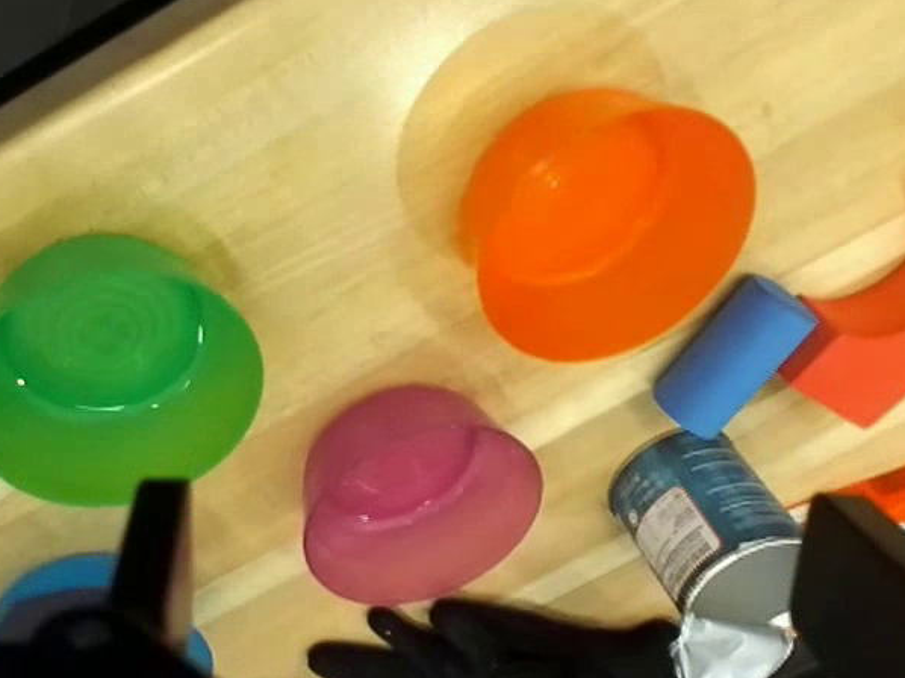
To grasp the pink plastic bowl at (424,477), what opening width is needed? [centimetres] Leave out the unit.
12
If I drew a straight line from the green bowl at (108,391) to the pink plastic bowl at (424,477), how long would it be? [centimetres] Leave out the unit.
16
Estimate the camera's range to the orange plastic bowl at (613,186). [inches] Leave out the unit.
19
